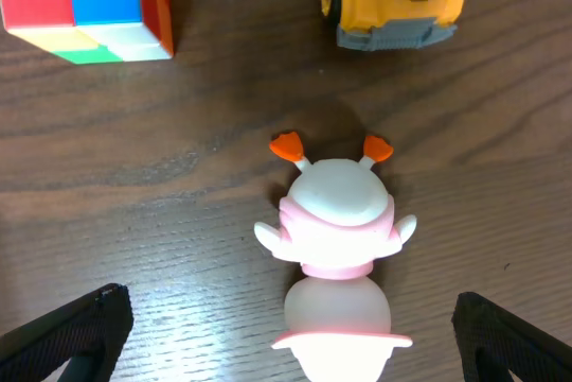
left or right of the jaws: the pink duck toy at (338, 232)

Right

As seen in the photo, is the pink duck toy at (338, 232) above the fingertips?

Yes

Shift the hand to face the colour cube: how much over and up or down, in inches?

3.0 inches to the left and 2.8 inches up

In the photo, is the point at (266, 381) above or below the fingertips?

Below

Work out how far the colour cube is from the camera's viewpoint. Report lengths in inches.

5.2 inches

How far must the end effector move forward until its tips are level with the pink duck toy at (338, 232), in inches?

2.1 inches

